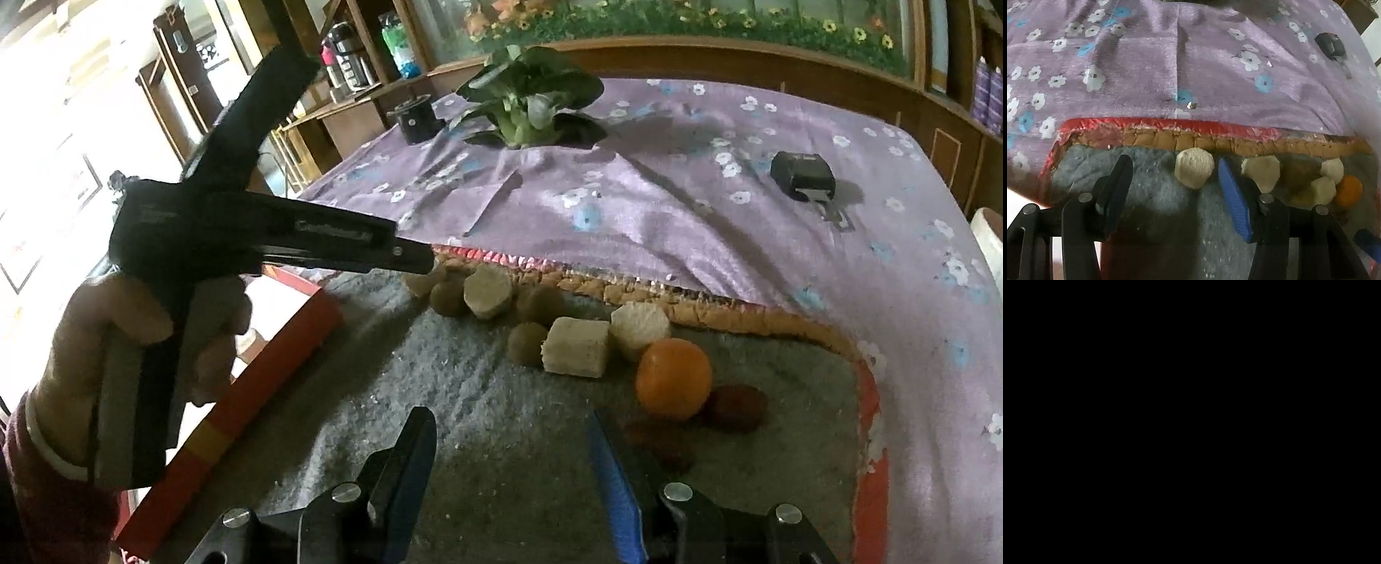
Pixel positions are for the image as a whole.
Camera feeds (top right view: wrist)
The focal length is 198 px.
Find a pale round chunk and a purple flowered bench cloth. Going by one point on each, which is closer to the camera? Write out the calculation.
Pale round chunk: at (1194, 167), depth ~ 13.6 cm
Purple flowered bench cloth: at (1145, 58), depth ~ 19.2 cm
Comparison: 13.6 < 19.2
Answer: pale round chunk
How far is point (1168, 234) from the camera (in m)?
0.123
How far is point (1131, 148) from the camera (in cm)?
14.3
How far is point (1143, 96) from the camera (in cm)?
17.3
